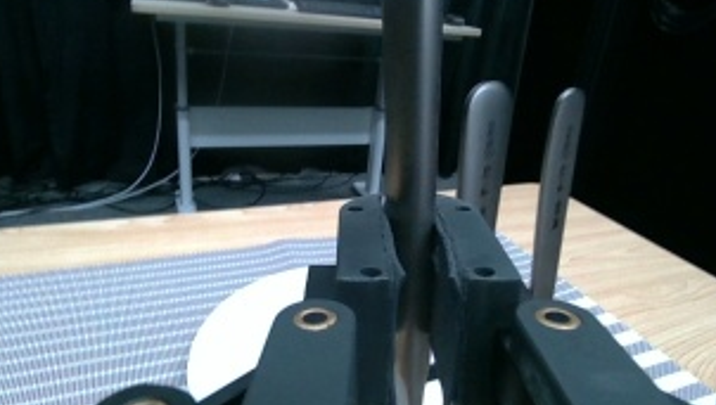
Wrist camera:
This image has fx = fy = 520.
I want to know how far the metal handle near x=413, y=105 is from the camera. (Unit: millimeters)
89 mm.
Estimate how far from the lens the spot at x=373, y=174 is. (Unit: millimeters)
2059 mm.
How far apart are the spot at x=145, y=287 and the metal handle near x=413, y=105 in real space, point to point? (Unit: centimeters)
35 cm.
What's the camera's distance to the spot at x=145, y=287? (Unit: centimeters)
38 cm.
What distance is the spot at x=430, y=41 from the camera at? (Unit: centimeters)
9 cm.
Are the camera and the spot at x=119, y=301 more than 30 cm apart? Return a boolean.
True
